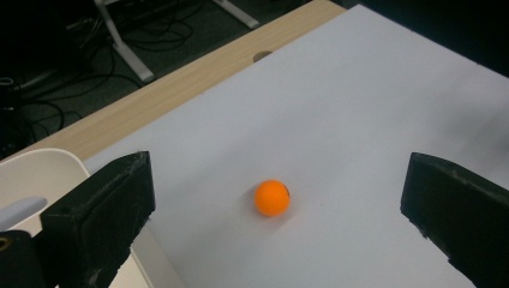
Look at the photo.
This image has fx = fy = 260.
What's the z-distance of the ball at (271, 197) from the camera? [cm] about 28.4 centimeters
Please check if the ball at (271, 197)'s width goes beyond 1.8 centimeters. yes
